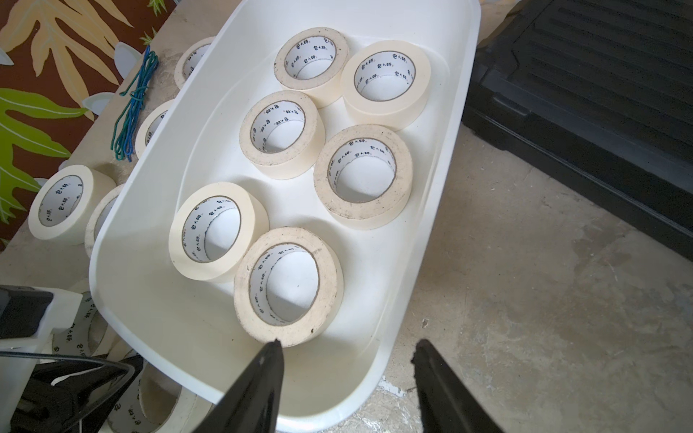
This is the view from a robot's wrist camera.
closer to TCP (the top cream-beige masking tape roll at (311,59)/the white smooth plastic tub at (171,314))	The white smooth plastic tub.
